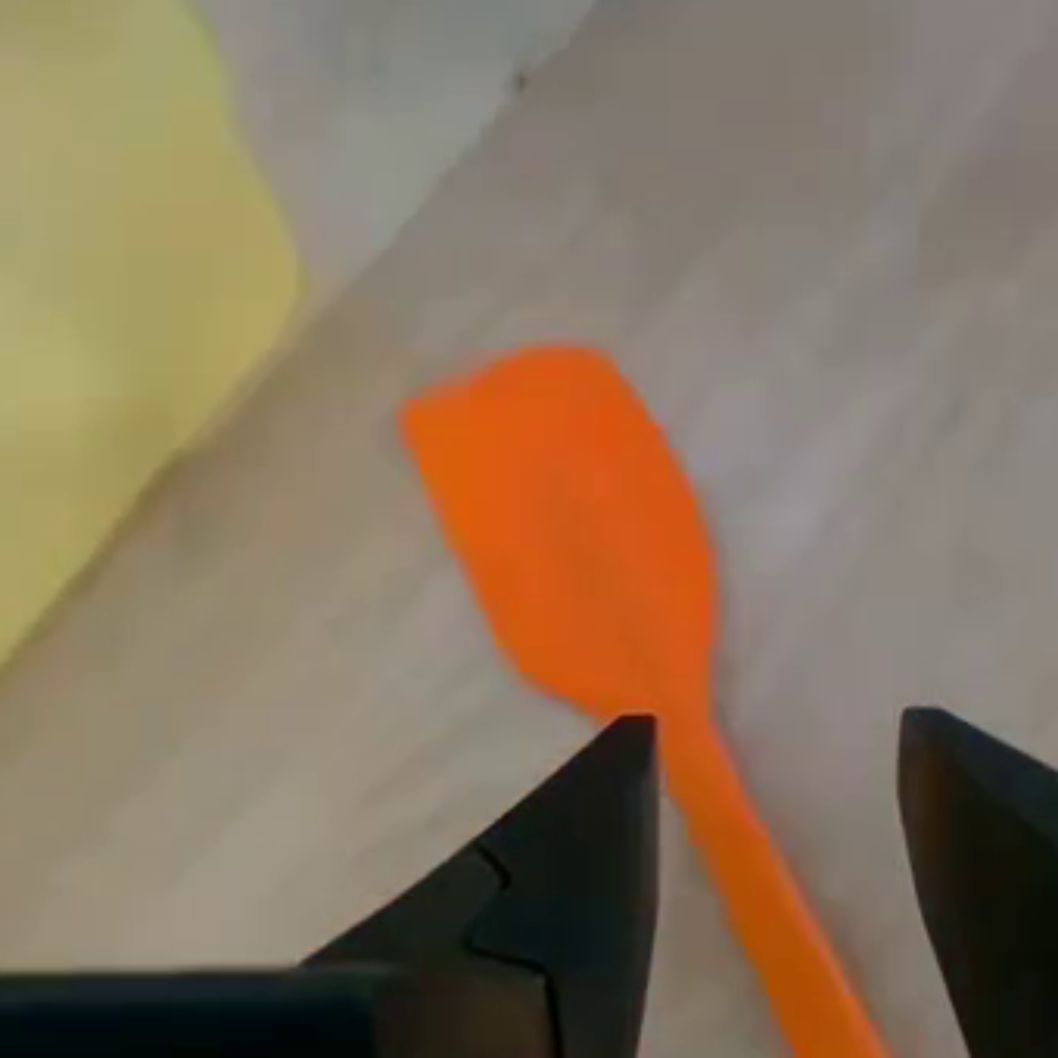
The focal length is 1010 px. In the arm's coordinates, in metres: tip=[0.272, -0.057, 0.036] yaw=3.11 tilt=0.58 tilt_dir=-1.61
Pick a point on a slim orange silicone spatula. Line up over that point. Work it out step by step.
Slim orange silicone spatula: at (605, 636)
Where the gripper would land: (745, 763)
Gap right in the image ≈ -0.021 m
Gap up in the image ≈ 0.019 m
Image right, in the arm's axes = (cos(yaw), sin(yaw)) = (cos(3.11), sin(3.11)) = (-1.000, 0.032)
Image up, in the arm's axes = (-sin(yaw), cos(yaw)) = (-0.032, -1.000)
Move = gap right × image right + gap up × image up = -0.021 × (-1.000, 0.032) + 0.019 × (-0.032, -1.000) = (0.020, -0.020) m
Goal = tip + move = (0.272, -0.057) + (0.020, -0.020) = (0.292, -0.077) m
Length of the move = √(0.020² + (-0.020)²) = 0.028 m
Lined up to begin with (within 0.02 m)? 0.028 ≥ 0.02, so no
